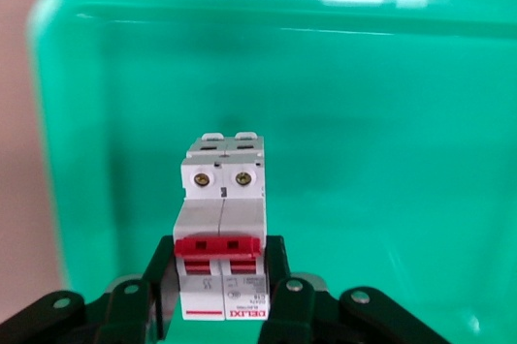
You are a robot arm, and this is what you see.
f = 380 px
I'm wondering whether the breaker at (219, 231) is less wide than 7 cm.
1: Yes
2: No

1

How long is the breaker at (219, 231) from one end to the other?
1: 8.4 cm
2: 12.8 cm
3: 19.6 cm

1

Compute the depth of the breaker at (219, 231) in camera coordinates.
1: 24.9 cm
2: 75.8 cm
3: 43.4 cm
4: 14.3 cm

4

